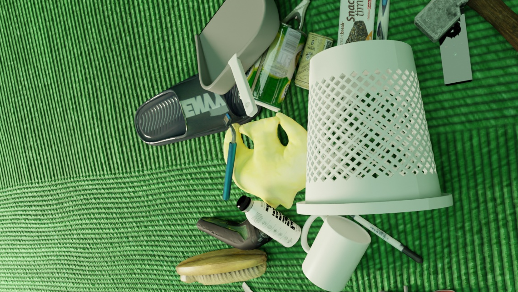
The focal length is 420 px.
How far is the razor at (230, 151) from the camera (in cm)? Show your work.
Edges: (228, 113), (227, 200)
True size across the line of sight ≈ 13.9 cm
Size in pixels = √((228 − 227)² + (200 − 113)²) = 87 px
Distance from the camera = focal length × true size / size in pixels = 420 × 13.9 / 87 = 67.1 cm
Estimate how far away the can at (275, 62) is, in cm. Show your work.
Edges: (290, 25), (258, 105)
True size across the line of sight ≈ 12.9 cm
Size in pixels = √((290 − 258)² + (105 − 25)²) = 86 px
Distance from the camera = focal length × true size / size in pixels = 420 × 12.9 / 86 = 63.0 cm
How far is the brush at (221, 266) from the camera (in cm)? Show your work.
Edges: (176, 271), (266, 260)
True size across the line of sight ≈ 16.3 cm
Size in pixels = √((266 − 176)² + (271 − 260)²) = 91 px
Distance from the camera = focal length × true size / size in pixels = 420 × 16.3 / 91 = 75.2 cm
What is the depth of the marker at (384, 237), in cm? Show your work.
Edges: (352, 215), (422, 262)
True size across the line of sight ≈ 12.9 cm
Size in pixels = √((422 − 352)² + (262 − 215)²) = 84 px
Distance from the camera = focal length × true size / size in pixels = 420 × 12.9 / 84 = 64.5 cm
